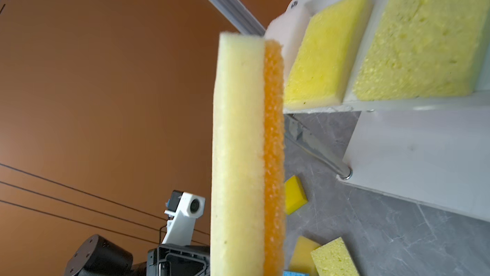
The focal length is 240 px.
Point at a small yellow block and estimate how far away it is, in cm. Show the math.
Position in the image: (295, 194)
Endpoints: (286, 180), (297, 208)
Size in pixels = √((297 - 286)² + (208 - 180)²) = 30 px
Actual size ≈ 8.3 cm
Depth = focal length × actual size / size in pixels = 240 × 8.3 / 30 = 66.4 cm
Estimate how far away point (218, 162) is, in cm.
8.0
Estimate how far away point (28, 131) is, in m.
0.529
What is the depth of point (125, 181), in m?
0.652
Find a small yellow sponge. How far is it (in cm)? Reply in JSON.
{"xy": [339, 275], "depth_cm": 47.7}
